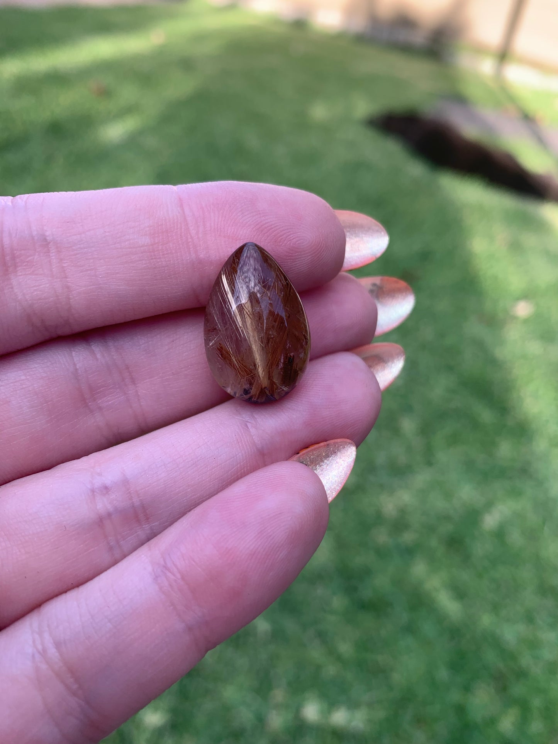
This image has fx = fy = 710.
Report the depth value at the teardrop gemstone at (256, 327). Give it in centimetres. 11.1 centimetres.
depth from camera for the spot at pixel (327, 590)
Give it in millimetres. 146 millimetres.
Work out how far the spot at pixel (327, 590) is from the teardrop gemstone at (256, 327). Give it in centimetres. 6.3 centimetres.
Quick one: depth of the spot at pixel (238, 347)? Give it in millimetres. 112 millimetres.
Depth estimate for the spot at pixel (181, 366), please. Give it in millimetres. 121 millimetres.
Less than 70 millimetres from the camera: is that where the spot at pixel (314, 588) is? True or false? False.
